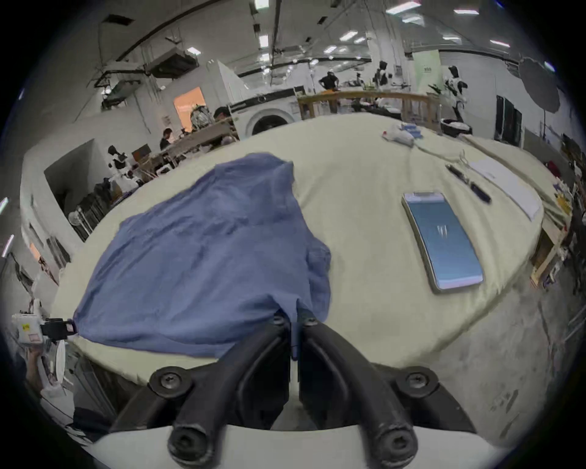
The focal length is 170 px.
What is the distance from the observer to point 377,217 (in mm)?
211

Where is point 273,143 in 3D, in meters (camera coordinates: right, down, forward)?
(-0.076, -0.367, 0.633)

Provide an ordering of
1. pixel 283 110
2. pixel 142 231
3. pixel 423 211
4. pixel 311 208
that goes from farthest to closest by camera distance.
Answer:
pixel 283 110, pixel 142 231, pixel 311 208, pixel 423 211

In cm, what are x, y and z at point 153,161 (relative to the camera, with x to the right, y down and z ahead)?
(-412.7, -214.6, 372.7)

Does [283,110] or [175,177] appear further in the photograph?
[283,110]

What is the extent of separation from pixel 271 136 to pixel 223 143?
1.510 m

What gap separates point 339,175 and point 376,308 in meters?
0.252

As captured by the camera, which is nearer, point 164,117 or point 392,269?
point 392,269

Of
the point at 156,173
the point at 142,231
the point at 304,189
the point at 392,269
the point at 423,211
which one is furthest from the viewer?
the point at 156,173

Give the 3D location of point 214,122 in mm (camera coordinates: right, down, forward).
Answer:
(-745, -1064, 1316)

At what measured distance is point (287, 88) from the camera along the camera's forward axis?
1131 mm

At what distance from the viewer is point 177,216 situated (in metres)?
0.346

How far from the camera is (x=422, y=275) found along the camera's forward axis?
14.0 cm

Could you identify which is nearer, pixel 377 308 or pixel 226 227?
pixel 377 308

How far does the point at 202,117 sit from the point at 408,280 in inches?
77.46

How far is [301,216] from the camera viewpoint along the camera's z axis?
0.777 ft

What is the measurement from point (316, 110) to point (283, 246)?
1.704 meters

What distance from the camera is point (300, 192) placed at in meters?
0.298

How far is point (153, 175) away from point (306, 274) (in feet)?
17.068

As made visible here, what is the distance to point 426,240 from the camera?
0.522 ft

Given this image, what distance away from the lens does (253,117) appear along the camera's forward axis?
1.256m

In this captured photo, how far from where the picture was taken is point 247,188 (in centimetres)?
33.3

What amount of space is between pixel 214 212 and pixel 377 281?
0.295 m
